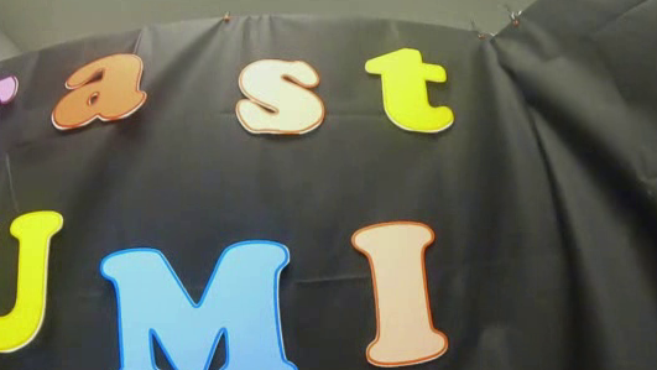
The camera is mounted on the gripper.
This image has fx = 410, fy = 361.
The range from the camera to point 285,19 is 104 centimetres.
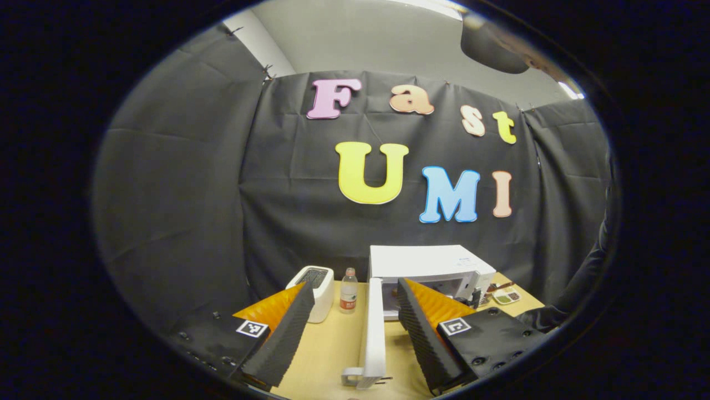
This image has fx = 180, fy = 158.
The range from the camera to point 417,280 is 46 centimetres.
